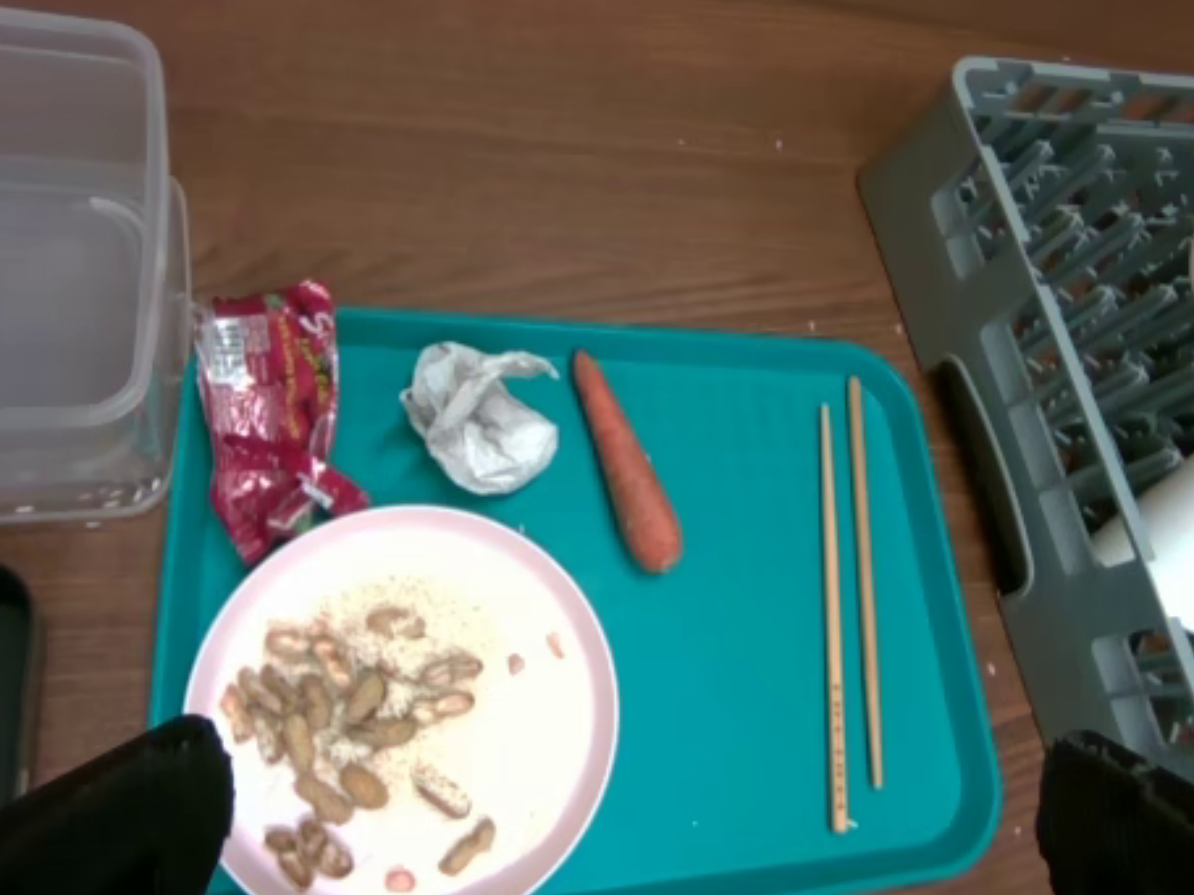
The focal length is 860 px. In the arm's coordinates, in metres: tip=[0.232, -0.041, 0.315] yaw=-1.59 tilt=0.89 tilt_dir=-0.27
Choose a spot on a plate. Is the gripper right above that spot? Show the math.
Plate: at (405, 547)
Where the gripper would land: (413, 798)
Offset right in the picture ~ -0.016 m
Offset up in the picture ~ 0.111 m
Picture right, in the arm's axes = (cos(yaw), sin(yaw)) = (cos(-1.59), sin(-1.59)) = (-0.019, -1.000)
Picture up, in the arm's axes = (-sin(yaw), cos(yaw)) = (1.000, -0.019)
Move = offset right * picture right + offset up * picture up = -0.016 * (-0.019, -1.000) + 0.111 * (1.000, -0.019) = (0.111, 0.014) m
New position = tip + move = (0.232, -0.041) + (0.111, 0.014) = (0.343, -0.027) m
Distance to move = sqrt(0.111**2 + 0.014**2) = 0.112 m
Lined up (within 0.02 m)? 0.112 >= 0.02, so no
